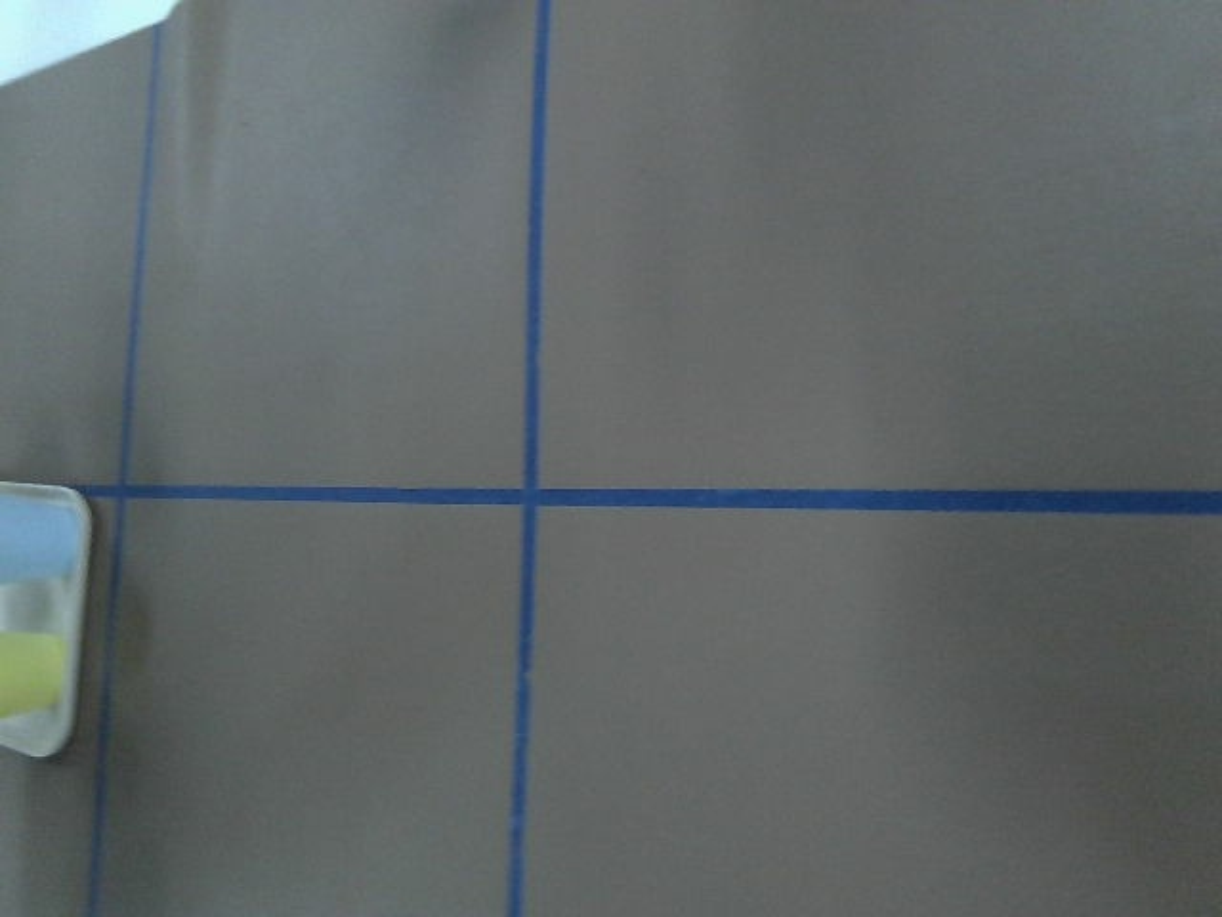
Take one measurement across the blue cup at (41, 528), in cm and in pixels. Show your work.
Real size: about 6.0 cm
Edges: (41, 501), (41, 577)
Apparent size = 577 - 501 = 76 px
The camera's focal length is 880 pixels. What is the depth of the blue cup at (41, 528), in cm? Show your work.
Depth = focal length * real size / apparent size = 880 * 6.0 / 76 = 69.5 cm
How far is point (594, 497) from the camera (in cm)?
49.5
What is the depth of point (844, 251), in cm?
43.9
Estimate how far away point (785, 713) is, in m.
0.430
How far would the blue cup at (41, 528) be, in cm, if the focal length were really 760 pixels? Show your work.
Depth = focal length * real size / apparent size = 760 * 6.0 / 76 = 60.0 cm
